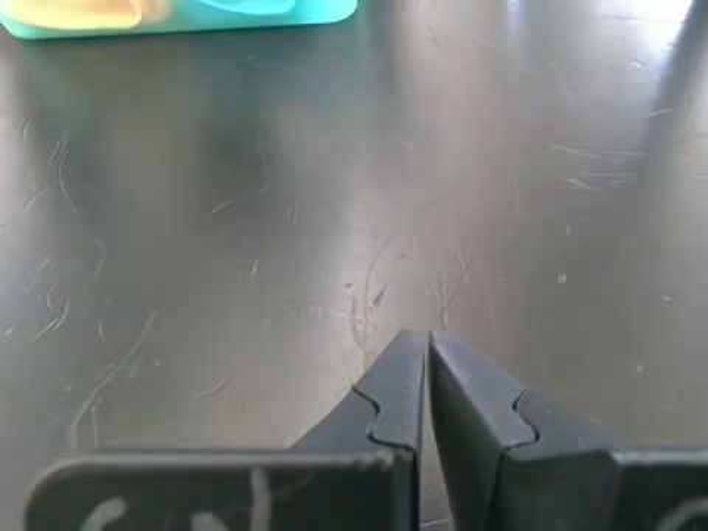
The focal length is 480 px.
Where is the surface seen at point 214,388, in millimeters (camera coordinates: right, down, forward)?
(-50, 44, 173)

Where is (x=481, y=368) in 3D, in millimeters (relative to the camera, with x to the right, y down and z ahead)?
(22, 18, 82)

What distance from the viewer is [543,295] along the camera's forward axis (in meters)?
0.183

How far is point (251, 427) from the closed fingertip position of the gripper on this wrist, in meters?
0.083

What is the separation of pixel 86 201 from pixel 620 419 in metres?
0.247

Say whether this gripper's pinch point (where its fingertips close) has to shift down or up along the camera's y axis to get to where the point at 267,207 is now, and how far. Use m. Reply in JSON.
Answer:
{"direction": "up", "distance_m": 0.047}

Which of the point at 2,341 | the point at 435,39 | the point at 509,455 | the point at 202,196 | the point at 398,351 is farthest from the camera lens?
the point at 435,39

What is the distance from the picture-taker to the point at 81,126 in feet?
0.895

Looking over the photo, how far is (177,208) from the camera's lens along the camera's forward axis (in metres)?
0.229

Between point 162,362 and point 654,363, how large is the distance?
0.586 ft

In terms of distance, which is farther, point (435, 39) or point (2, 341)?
point (435, 39)

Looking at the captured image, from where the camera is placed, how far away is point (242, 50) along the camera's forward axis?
307 mm

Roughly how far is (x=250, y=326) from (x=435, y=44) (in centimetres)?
21.5

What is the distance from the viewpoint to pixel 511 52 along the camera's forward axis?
11.18 inches

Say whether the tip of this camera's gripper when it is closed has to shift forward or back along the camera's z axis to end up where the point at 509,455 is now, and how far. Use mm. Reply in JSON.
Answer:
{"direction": "back", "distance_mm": 52}

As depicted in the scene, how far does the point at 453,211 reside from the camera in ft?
0.698

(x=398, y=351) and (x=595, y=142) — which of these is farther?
(x=595, y=142)

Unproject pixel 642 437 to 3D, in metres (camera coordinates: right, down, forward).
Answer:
(0.094, 0.056, 0.148)

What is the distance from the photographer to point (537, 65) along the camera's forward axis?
0.275 metres

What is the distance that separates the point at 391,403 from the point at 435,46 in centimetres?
27.8

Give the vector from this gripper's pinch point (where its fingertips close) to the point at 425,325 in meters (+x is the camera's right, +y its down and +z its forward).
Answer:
(0.011, 0.003, 0.071)

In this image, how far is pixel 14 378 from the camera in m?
0.183

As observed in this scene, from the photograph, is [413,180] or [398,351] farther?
[413,180]

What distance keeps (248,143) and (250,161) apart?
14 mm

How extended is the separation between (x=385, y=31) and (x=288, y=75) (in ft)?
0.243

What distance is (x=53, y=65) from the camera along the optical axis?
31.4 centimetres

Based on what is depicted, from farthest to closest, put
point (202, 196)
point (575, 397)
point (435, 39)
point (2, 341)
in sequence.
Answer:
point (435, 39) → point (202, 196) → point (2, 341) → point (575, 397)
